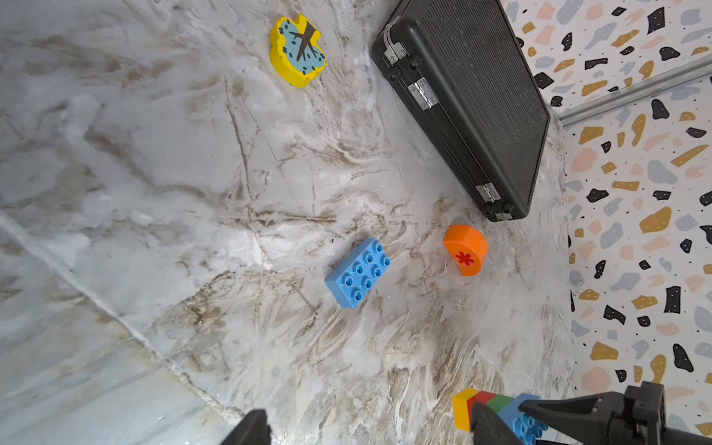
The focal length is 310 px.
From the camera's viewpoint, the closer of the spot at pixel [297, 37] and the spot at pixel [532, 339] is the spot at pixel [297, 37].
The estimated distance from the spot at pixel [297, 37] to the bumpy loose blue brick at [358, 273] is 20.3 centimeters.
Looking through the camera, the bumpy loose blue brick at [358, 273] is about 28.1 centimeters away.
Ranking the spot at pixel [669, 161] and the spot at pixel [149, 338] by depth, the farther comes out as the spot at pixel [669, 161].
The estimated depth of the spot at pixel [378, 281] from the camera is 32.5 centimeters.
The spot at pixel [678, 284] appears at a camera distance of 61.0 centimeters.
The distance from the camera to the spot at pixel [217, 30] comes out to 25.9 centimeters.
